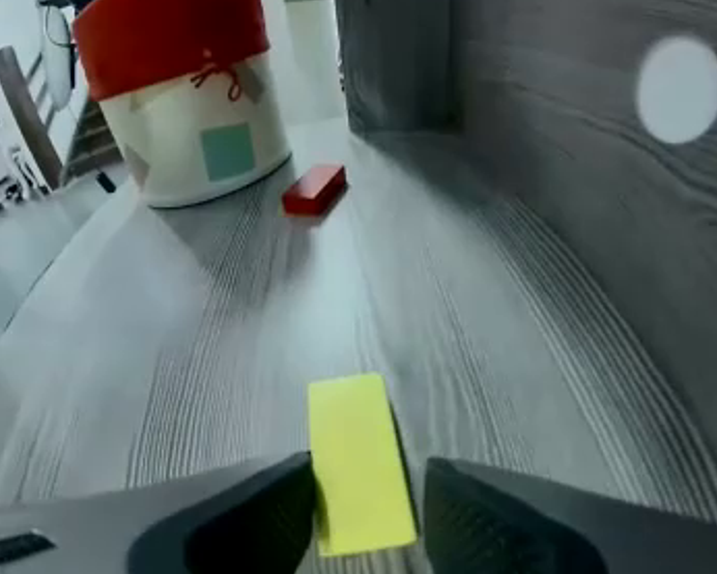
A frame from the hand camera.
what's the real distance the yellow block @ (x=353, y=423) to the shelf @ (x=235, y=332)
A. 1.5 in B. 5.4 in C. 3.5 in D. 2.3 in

C

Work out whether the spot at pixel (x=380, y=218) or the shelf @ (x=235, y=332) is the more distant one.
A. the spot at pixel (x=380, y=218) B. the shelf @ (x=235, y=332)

A

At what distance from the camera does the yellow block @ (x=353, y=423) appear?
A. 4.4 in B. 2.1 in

A

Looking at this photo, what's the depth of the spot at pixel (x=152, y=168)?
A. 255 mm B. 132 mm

A

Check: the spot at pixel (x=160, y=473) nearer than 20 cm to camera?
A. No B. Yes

B

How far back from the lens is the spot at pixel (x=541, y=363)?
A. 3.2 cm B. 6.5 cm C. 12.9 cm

C

